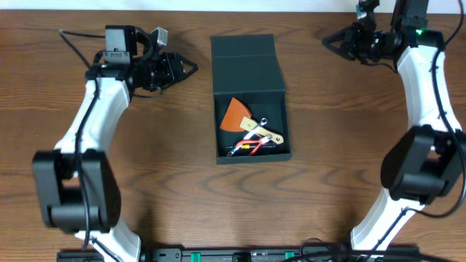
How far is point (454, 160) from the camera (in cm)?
48.5
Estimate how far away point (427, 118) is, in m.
0.499
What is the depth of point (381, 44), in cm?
69.5
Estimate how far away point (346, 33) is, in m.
0.756
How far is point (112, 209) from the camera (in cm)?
49.0
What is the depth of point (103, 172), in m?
0.456
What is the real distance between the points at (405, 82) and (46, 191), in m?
0.600
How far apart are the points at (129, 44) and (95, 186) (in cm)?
33.0
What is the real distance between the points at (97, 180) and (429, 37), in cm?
59.9
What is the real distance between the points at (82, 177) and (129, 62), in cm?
28.5
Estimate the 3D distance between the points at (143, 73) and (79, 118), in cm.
21.9
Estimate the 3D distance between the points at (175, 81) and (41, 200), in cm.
38.3
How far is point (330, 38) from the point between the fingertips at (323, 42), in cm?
2.1
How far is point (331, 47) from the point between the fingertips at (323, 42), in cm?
3.5
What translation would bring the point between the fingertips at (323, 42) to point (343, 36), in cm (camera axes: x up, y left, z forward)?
0.6, -3.9, -2.8
